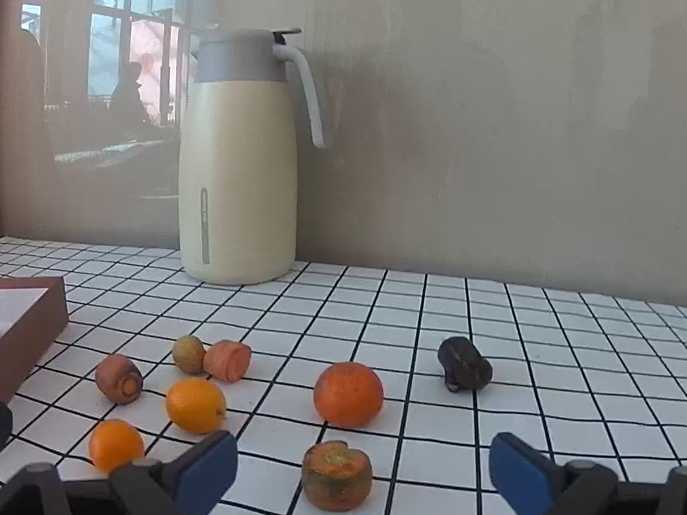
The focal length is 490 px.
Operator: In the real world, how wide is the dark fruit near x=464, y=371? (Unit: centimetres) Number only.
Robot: 3.0
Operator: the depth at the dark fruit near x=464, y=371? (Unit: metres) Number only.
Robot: 0.321
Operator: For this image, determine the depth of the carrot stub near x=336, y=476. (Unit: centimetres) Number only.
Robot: 22.2
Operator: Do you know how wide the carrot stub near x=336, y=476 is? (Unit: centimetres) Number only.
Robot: 3.5
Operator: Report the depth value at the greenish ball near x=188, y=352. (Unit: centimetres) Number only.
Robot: 32.8
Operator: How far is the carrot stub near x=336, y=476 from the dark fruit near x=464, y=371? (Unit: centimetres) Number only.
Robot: 13.3
